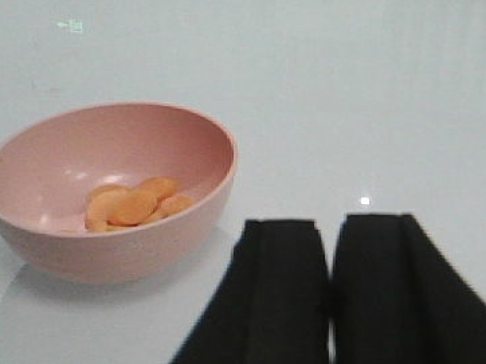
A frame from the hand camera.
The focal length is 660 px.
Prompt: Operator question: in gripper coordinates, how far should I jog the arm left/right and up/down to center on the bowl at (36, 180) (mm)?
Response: It's 159 millimetres left and 108 millimetres down in the gripper's frame.

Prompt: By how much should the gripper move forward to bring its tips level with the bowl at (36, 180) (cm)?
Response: It's 22.8 centimetres.

